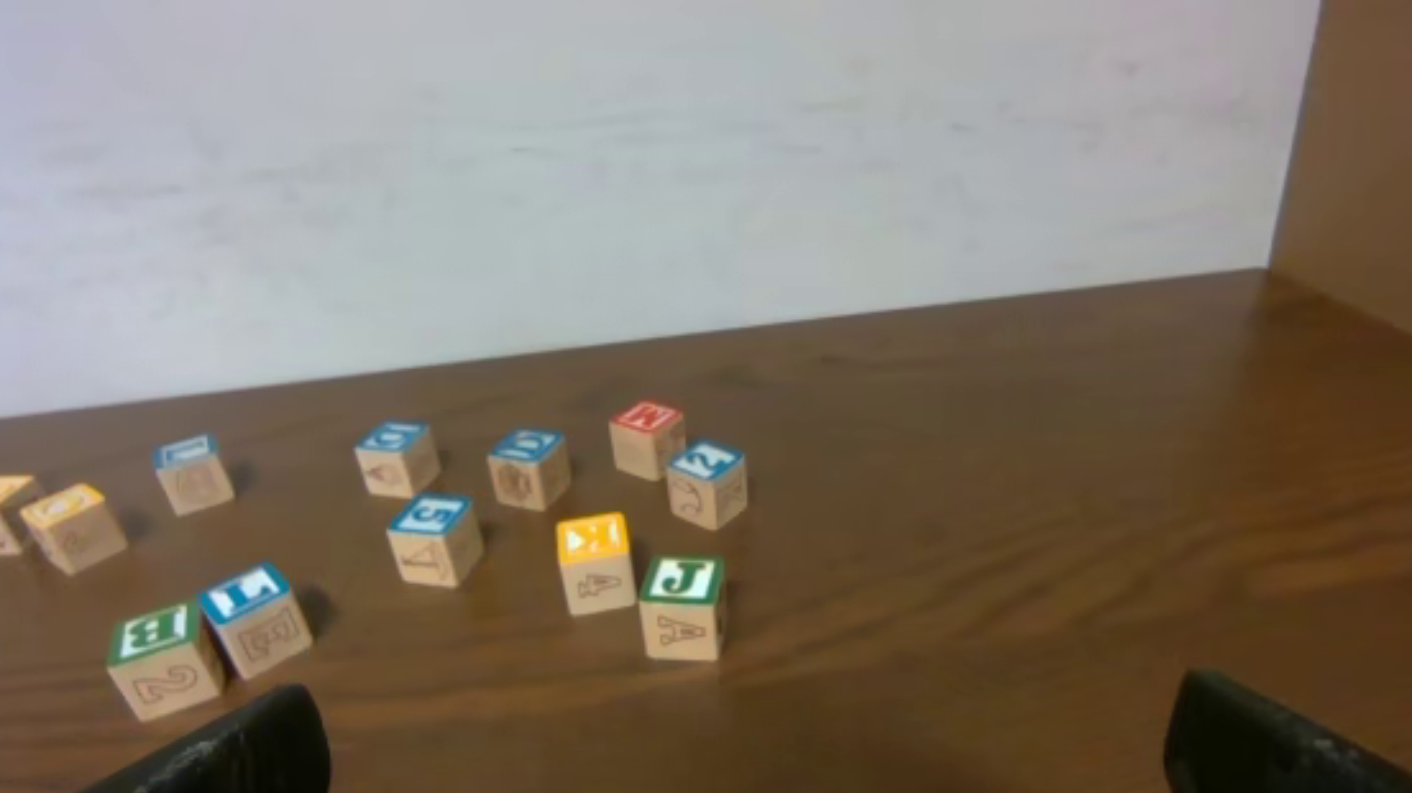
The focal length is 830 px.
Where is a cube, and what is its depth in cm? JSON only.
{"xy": [167, 674], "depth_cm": 31.9}
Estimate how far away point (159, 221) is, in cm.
52.6
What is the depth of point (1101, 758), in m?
0.280
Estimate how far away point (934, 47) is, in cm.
55.3
